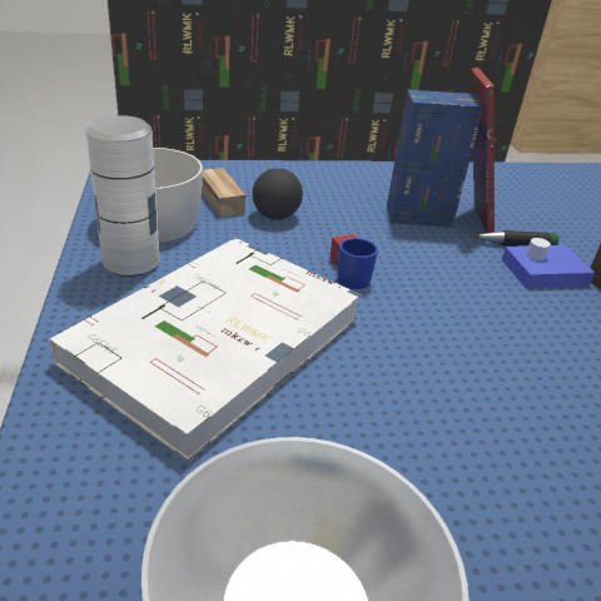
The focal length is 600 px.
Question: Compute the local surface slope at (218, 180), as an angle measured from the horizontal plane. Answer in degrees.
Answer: Approximately 0°.

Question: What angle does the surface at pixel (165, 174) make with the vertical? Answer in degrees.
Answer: Approximately 5°.

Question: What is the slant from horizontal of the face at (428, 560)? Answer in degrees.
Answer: Approximately 55°.

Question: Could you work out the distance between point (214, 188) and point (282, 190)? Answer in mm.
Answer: Approximately 85 millimetres.

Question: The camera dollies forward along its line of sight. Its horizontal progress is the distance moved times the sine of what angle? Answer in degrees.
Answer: Approximately 55°.

